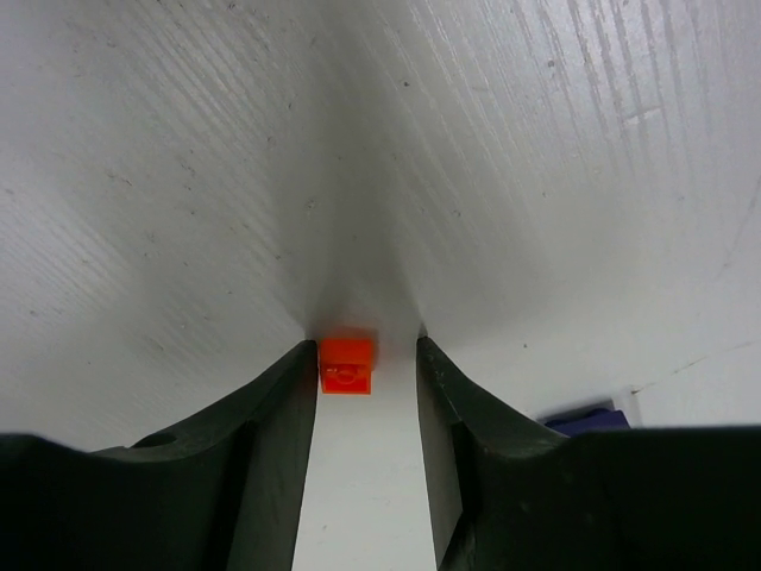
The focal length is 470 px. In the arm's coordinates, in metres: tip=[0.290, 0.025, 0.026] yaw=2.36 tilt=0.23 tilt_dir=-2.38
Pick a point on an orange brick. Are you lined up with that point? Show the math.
Orange brick: at (345, 363)
Going straight down, the gripper lands at: (366, 349)
Offset right in the picture ~ -0.006 m
Offset up in the picture ~ 0.001 m
Picture right, in the arm's axes = (cos(yaw), sin(yaw)) = (cos(2.36), sin(2.36)) = (-0.710, 0.704)
Picture up, in the arm's axes = (-sin(yaw), cos(yaw)) = (-0.704, -0.710)
Move = offset right * picture right + offset up * picture up = -0.006 * (-0.710, 0.704) + 0.001 * (-0.704, -0.710) = (0.004, -0.005) m
New position = tip + move = (0.290, 0.025) + (0.004, -0.005) = (0.294, 0.020) m
Distance to move = sqrt(0.004**2 + (-0.005)**2) = 0.006 m
Lined up (within 0.02 m)? 0.006 < 0.02, so yes
